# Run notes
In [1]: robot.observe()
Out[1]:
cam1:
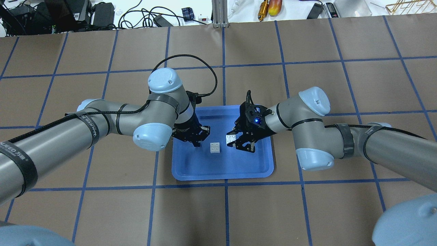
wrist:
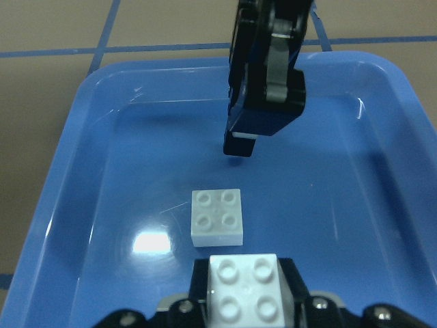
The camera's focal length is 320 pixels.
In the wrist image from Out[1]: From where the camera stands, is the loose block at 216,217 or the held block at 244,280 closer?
Going with the held block.
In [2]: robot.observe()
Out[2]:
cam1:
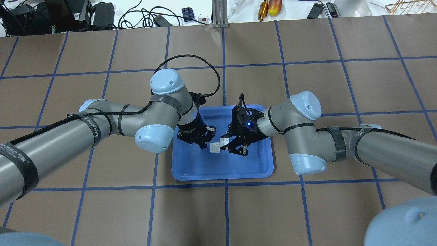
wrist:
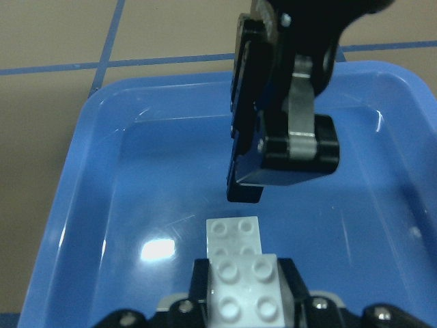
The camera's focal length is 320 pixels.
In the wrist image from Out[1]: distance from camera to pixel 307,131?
Around 262 millimetres.
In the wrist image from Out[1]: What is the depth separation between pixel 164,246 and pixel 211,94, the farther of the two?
The gap is 74 millimetres.
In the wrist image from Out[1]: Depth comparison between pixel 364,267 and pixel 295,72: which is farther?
I think pixel 364,267.
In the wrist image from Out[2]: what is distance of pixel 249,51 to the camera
Depth: 127 millimetres.
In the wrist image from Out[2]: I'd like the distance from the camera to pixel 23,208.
Roughly 236 millimetres from the viewpoint.
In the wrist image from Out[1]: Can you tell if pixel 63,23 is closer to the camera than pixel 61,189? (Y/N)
N
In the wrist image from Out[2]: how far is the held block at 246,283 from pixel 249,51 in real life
It's about 99 millimetres.
